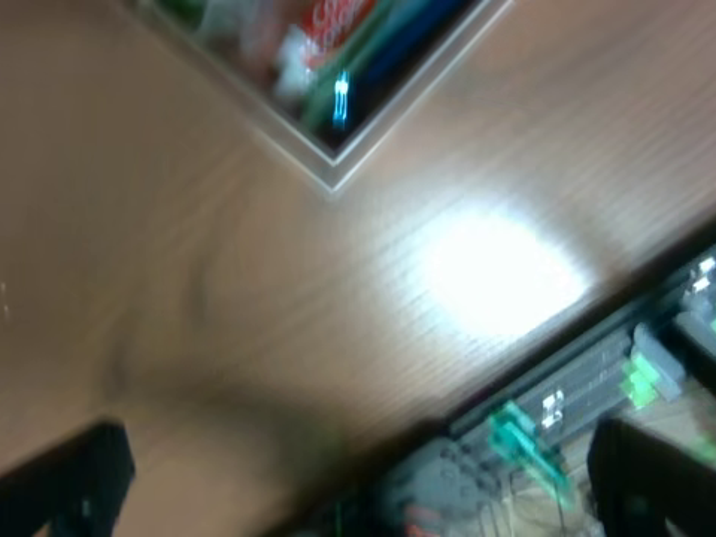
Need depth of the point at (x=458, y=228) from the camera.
29.2 centimeters

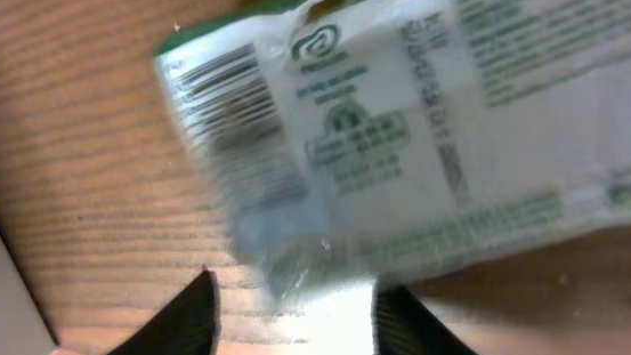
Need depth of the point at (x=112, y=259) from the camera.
11.8 centimeters

